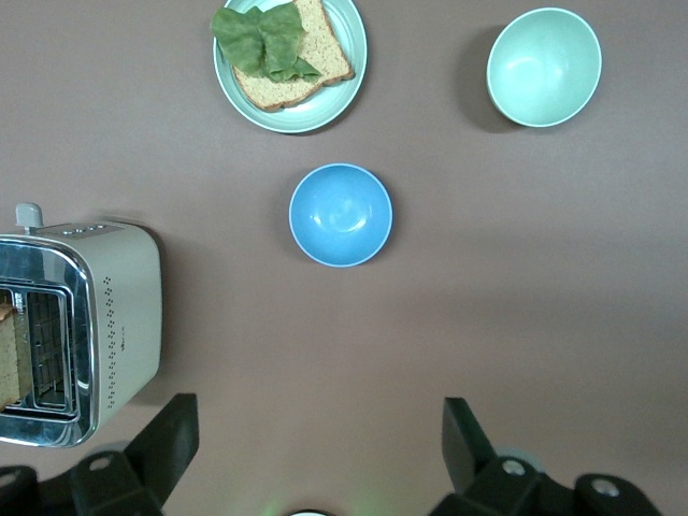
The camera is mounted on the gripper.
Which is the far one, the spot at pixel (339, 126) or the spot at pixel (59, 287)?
The spot at pixel (339, 126).

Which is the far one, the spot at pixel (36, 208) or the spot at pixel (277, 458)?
The spot at pixel (277, 458).

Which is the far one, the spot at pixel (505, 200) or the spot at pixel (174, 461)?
The spot at pixel (505, 200).

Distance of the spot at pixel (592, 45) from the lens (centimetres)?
~50 centimetres.

